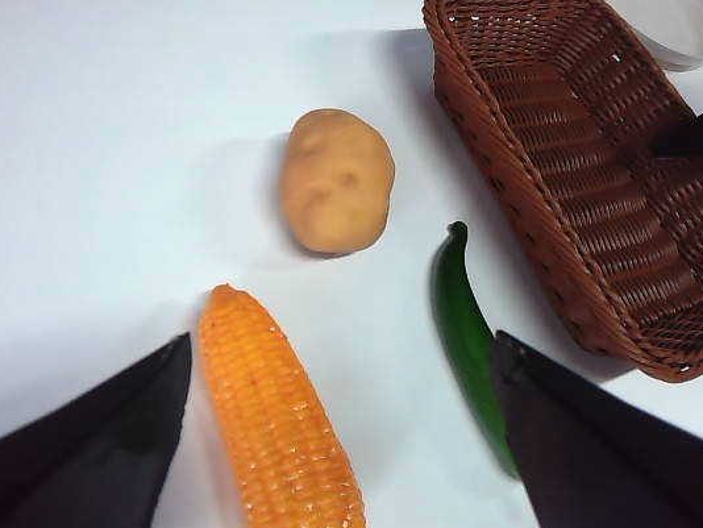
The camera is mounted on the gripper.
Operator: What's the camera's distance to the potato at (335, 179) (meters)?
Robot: 0.307 m.
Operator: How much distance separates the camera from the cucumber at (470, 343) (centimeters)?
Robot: 33.0 cm.
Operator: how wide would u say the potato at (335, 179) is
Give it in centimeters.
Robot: 6.1 cm.
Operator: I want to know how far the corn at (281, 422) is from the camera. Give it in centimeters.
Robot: 24.1 cm.
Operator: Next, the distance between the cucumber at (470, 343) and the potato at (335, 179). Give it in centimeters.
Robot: 11.8 cm.
